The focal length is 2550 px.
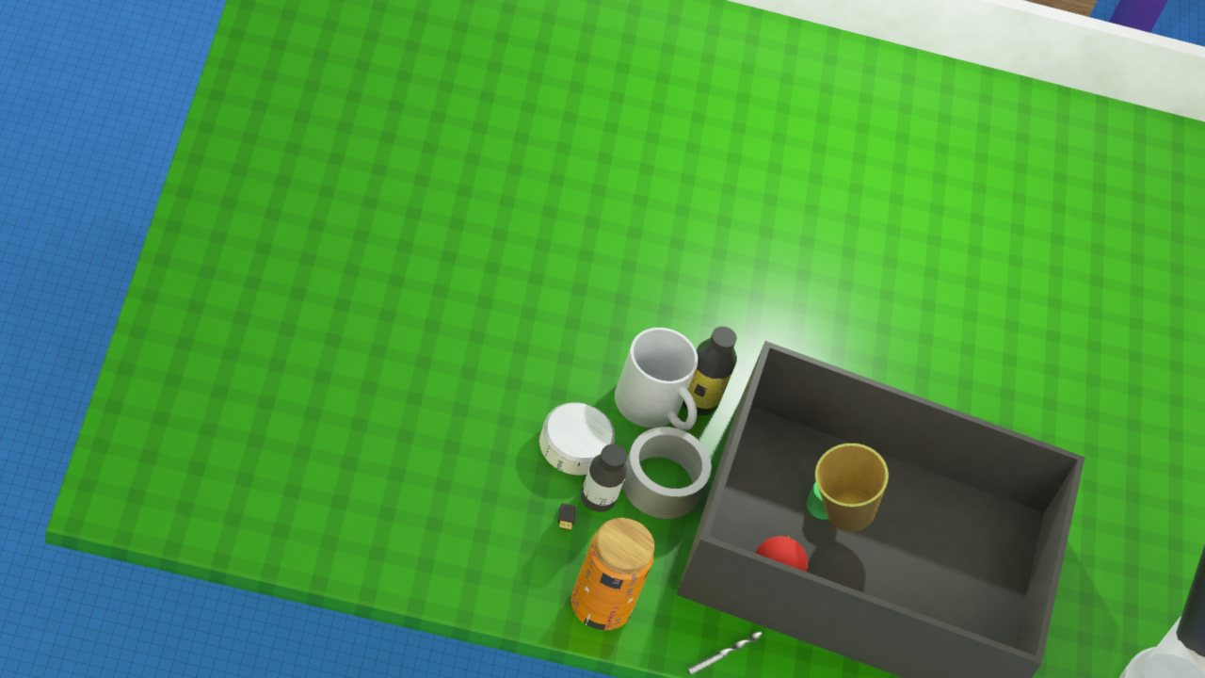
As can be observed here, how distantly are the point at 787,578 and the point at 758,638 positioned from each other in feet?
0.347

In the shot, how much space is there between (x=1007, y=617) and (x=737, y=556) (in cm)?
37.1

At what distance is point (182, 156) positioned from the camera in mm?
3144

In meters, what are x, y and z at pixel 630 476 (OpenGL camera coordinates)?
(0.032, -0.159, -2.953)

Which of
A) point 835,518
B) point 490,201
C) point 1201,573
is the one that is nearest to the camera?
point 1201,573

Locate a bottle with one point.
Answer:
[713, 370]

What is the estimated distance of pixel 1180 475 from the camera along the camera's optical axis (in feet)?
10.378

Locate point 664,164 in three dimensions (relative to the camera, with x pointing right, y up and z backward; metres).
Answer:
(0.080, 0.226, -3.297)

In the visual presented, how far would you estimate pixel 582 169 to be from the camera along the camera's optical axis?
10.708 ft

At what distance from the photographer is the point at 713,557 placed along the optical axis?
2.835 m

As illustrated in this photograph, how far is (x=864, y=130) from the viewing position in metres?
3.406

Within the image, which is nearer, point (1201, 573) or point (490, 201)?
point (1201, 573)

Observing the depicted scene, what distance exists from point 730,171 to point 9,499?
45.89 inches

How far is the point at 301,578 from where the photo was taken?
9.261ft

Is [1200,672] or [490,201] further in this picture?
[490,201]

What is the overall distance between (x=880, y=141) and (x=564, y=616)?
2.916ft

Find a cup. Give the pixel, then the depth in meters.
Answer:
(851, 485), 2.982 meters

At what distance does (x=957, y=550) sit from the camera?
3.023m

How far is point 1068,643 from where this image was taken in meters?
2.979
